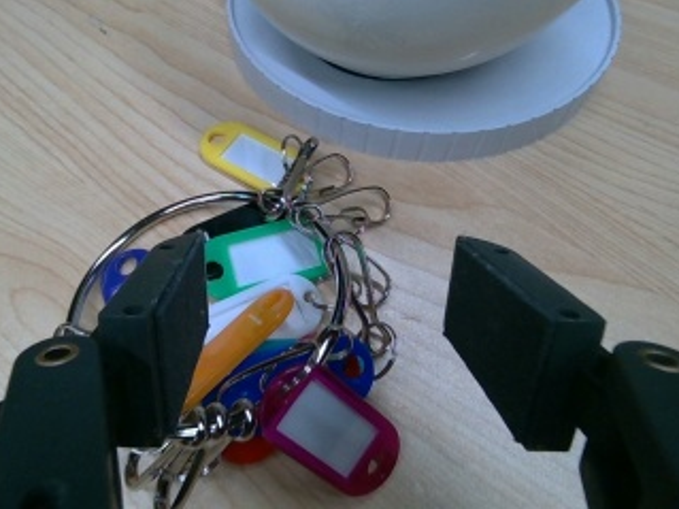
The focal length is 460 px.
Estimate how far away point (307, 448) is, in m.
0.110
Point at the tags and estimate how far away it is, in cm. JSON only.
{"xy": [271, 256], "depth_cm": 15.2}
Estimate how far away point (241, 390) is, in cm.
11.2
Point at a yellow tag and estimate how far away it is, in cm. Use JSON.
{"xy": [239, 148], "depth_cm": 18.1}
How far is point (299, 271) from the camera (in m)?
0.152
